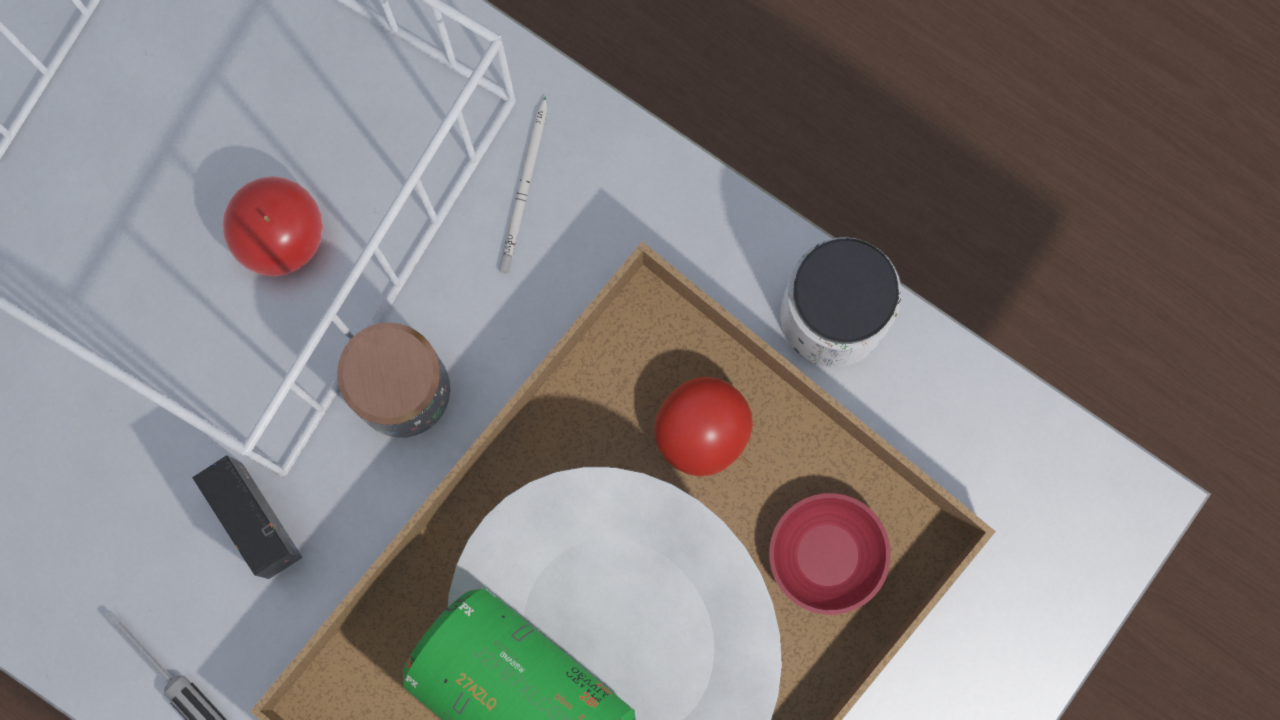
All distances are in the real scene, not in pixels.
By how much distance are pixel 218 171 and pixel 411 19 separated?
0.552ft

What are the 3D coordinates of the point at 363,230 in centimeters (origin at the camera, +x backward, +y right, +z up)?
(-221.0, -18.9, 8.8)

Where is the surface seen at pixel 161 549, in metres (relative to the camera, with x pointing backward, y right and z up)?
(-2.190, -0.323, -0.128)

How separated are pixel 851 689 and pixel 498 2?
3.088ft

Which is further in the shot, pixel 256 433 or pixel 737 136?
pixel 737 136

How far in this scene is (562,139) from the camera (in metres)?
2.22

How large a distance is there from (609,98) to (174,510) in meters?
0.41

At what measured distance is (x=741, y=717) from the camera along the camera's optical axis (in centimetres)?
207.9

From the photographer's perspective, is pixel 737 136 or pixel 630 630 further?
pixel 737 136

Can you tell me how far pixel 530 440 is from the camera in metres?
2.19

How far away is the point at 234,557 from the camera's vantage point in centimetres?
218.9

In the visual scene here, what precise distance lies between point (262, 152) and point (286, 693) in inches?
14.52

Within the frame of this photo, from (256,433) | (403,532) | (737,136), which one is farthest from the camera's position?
(737,136)

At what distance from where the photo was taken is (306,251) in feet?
7.10

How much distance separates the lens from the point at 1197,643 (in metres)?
2.84

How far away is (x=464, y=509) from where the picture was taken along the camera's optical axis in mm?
2189

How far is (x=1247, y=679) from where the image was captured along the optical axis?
2.83 meters
